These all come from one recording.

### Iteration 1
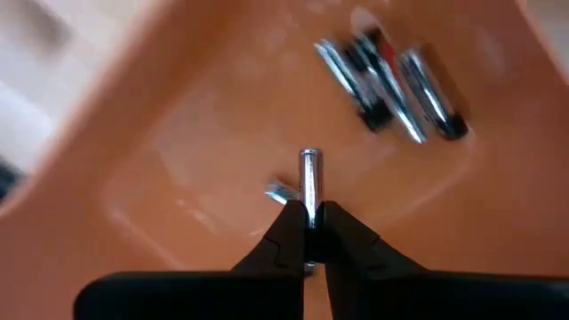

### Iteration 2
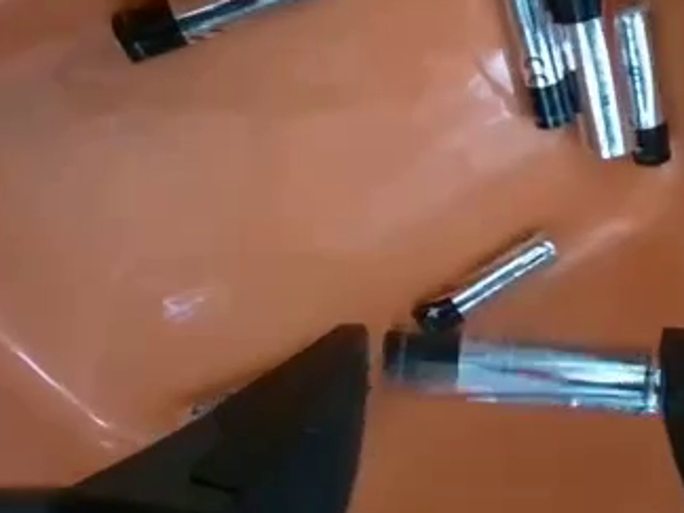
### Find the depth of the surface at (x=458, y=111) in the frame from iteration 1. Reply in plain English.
It's about 113 millimeters away.


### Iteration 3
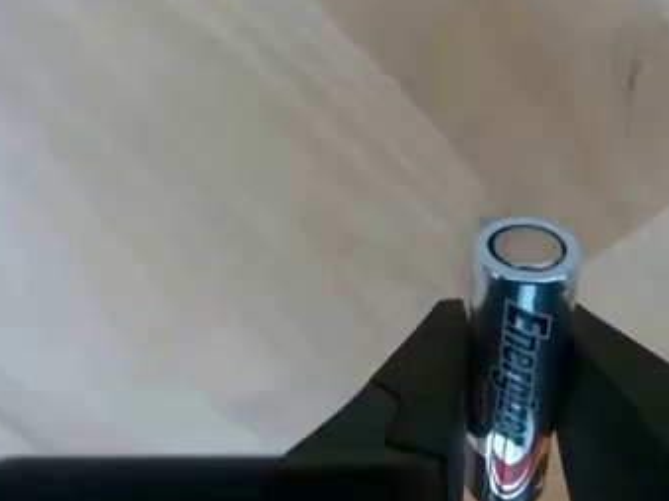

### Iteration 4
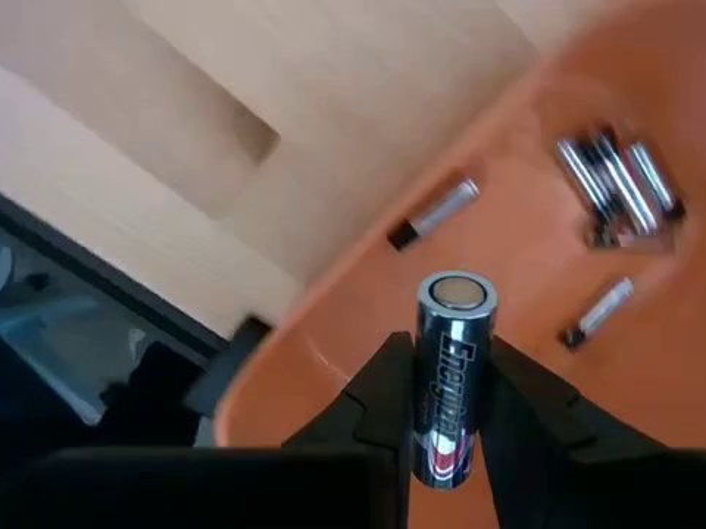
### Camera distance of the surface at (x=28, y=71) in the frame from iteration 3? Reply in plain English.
Depth: 139 millimeters.

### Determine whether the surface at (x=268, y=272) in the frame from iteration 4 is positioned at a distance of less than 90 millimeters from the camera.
No

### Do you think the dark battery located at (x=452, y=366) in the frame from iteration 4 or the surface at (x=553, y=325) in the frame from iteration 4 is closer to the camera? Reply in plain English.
The dark battery located at (x=452, y=366) in the frame from iteration 4, by the look of it.

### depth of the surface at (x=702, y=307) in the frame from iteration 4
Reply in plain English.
The surface at (x=702, y=307) in the frame from iteration 4 sits about 185 millimeters away.

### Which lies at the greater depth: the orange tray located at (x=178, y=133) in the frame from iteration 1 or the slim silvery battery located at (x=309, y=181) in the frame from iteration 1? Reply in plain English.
the orange tray

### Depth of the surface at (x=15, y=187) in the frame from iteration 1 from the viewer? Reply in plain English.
162 millimeters from the camera.

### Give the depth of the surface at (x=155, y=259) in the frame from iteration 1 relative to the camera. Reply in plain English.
163 millimeters from the camera.

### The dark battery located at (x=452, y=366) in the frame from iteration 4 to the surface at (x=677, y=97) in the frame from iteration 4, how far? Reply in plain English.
My estimate is 143 millimeters.

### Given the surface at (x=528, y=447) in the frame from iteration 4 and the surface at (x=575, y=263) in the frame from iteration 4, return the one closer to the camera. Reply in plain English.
The surface at (x=528, y=447) in the frame from iteration 4 is in front.

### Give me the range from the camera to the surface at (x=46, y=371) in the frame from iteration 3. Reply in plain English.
That's 180 millimeters.

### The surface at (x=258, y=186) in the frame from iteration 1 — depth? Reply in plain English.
It's 144 millimeters away.

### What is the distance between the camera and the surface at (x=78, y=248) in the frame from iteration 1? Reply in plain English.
The camera is 136 millimeters from the surface at (x=78, y=248) in the frame from iteration 1.

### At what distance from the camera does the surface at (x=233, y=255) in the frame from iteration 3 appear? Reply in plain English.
152 millimeters, roughly.

